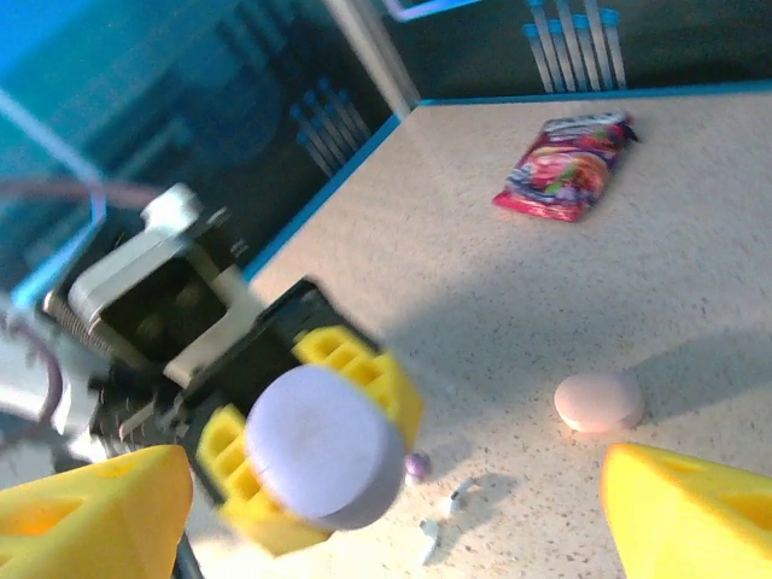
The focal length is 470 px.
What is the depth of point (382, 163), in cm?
80.5
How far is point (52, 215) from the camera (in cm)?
65.2
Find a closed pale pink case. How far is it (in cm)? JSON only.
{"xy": [600, 402], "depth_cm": 33.2}
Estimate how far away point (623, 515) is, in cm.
8.6
